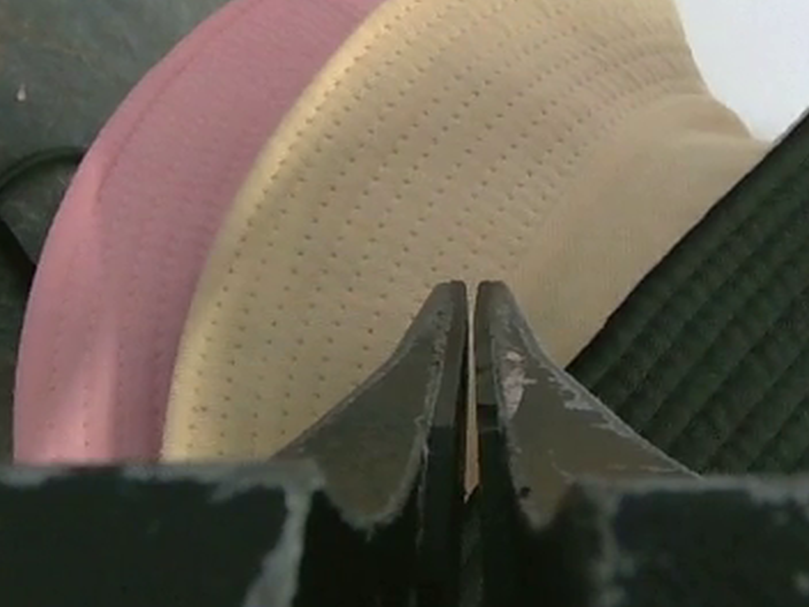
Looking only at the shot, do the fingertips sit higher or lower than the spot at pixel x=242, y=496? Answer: higher
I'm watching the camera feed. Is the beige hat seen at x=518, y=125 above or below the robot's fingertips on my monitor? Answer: above
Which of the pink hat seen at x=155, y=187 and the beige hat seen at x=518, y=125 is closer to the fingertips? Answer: the beige hat
